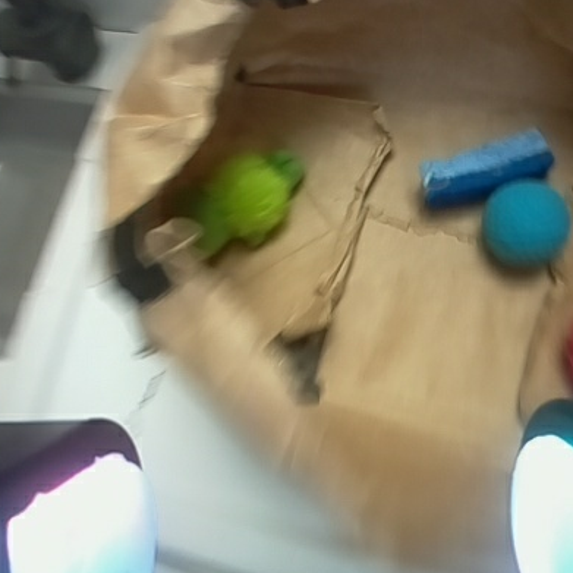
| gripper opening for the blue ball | 4 centimeters |
